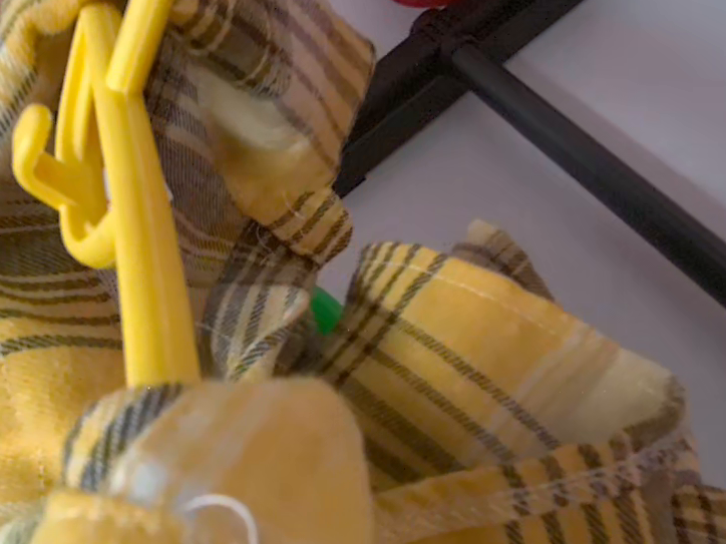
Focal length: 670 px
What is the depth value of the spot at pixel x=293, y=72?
The spot at pixel x=293, y=72 appears at a camera distance of 6.0 inches.
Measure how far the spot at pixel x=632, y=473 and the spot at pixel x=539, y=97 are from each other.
The spot at pixel x=632, y=473 and the spot at pixel x=539, y=97 sit about 10.2 inches from each other.
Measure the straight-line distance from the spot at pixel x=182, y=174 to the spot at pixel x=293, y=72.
The distance of the spot at pixel x=182, y=174 from the spot at pixel x=293, y=72 is about 1.3 inches.
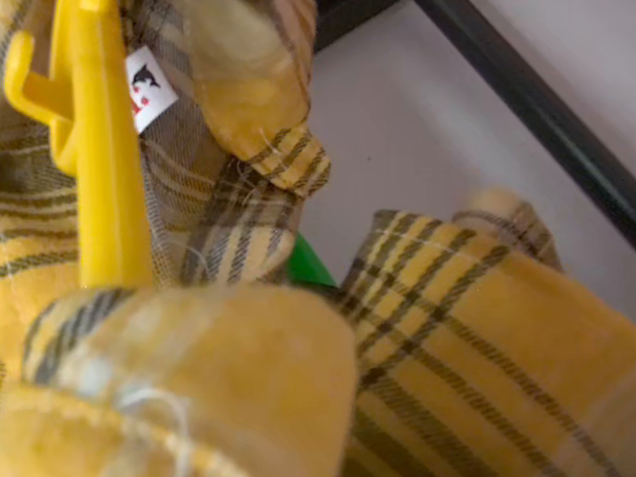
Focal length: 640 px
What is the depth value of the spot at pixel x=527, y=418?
The spot at pixel x=527, y=418 appears at a camera distance of 6.6 inches.
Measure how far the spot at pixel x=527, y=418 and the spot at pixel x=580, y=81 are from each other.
The spot at pixel x=527, y=418 and the spot at pixel x=580, y=81 sit about 10.2 inches from each other.
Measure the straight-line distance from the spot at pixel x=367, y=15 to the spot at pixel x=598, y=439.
The distance of the spot at pixel x=367, y=15 from the spot at pixel x=598, y=439 is about 11.1 inches.
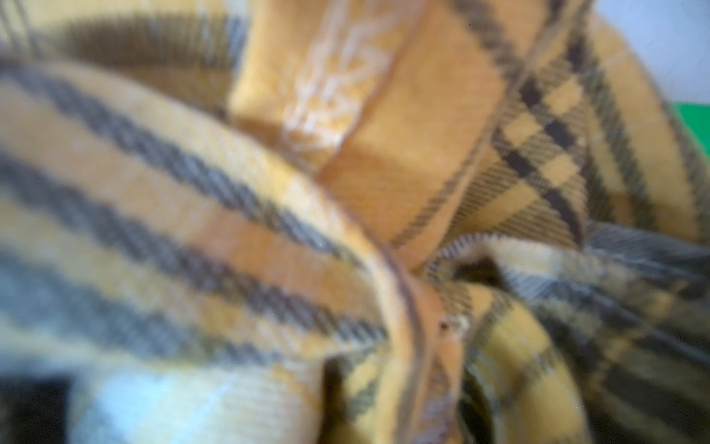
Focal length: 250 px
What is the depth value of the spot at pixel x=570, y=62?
The spot at pixel x=570, y=62 appears at a camera distance of 2.5 inches.
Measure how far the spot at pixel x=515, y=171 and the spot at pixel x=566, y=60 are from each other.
The spot at pixel x=515, y=171 and the spot at pixel x=566, y=60 sit about 1.1 inches from each other.
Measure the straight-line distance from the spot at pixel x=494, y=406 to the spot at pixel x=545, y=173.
The distance of the spot at pixel x=494, y=406 from the spot at pixel x=545, y=173 is about 2.5 inches.
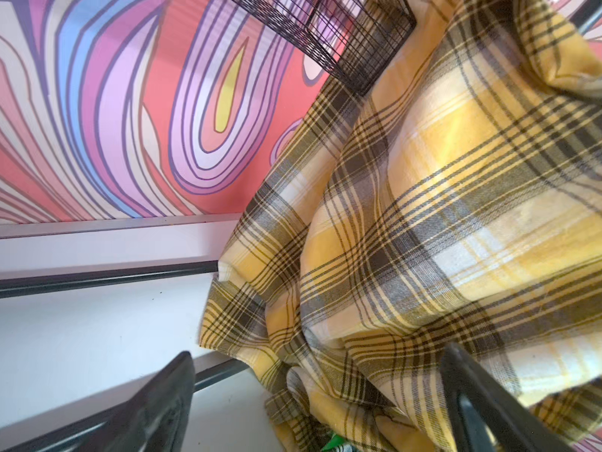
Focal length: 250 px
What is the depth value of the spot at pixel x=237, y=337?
The spot at pixel x=237, y=337 appears at a camera distance of 15.1 inches.
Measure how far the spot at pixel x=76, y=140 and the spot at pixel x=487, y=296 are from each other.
The spot at pixel x=76, y=140 and the spot at pixel x=487, y=296 sit about 19.2 inches from each other.
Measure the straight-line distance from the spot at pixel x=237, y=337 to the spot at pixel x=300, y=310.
The distance of the spot at pixel x=237, y=337 from the spot at pixel x=300, y=310 is about 5.5 inches.
